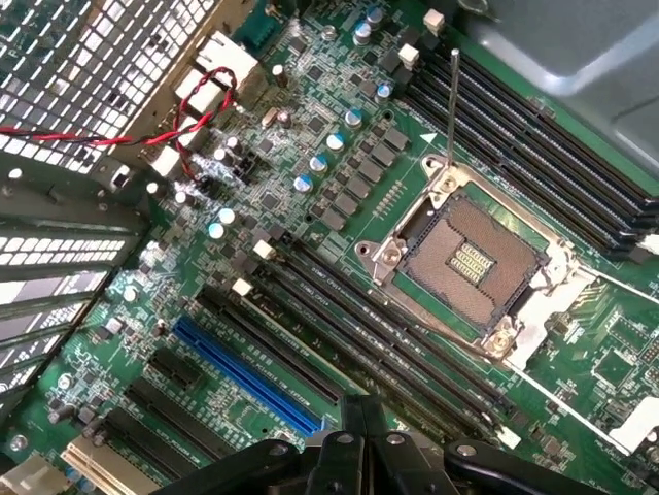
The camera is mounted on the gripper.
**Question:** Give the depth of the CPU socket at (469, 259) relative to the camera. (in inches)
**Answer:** 8.2

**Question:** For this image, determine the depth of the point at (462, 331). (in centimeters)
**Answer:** 21.1

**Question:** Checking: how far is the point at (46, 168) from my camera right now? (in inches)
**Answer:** 6.0

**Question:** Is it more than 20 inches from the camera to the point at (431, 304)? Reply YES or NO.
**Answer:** NO

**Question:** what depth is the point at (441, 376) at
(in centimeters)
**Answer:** 20.8

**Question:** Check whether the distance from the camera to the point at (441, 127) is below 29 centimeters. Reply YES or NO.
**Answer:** YES

